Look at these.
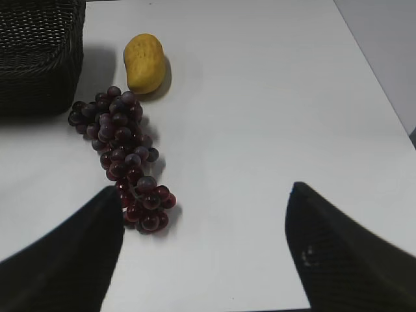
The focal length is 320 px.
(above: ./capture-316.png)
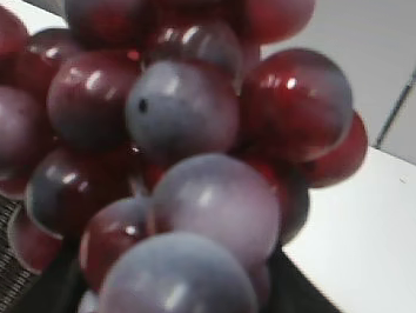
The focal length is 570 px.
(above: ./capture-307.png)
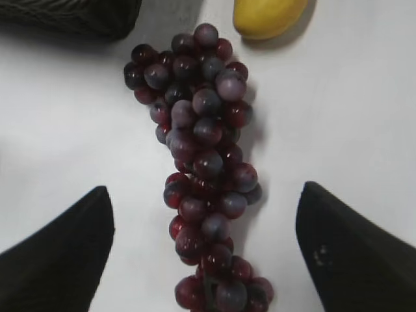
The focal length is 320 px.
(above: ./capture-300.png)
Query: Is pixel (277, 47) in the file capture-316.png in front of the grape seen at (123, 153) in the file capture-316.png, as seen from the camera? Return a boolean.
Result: false
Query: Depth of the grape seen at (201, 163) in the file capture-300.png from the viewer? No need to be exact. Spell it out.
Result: eight inches
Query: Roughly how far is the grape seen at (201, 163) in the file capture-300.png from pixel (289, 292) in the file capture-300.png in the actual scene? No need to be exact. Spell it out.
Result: four inches
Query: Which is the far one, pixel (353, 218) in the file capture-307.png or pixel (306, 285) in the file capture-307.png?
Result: pixel (353, 218) in the file capture-307.png
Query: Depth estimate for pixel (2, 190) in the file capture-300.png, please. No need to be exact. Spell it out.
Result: ten inches
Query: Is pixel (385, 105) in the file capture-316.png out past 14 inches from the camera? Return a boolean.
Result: true
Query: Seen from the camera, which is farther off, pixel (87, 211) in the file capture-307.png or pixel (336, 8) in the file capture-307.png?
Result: pixel (336, 8) in the file capture-307.png
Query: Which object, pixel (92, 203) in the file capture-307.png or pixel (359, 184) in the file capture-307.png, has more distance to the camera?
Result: pixel (359, 184) in the file capture-307.png
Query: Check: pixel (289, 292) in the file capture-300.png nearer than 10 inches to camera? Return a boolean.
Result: true
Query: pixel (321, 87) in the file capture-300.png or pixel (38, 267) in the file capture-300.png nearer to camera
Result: pixel (38, 267) in the file capture-300.png
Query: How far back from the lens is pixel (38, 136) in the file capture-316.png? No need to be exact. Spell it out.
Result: seventeen inches
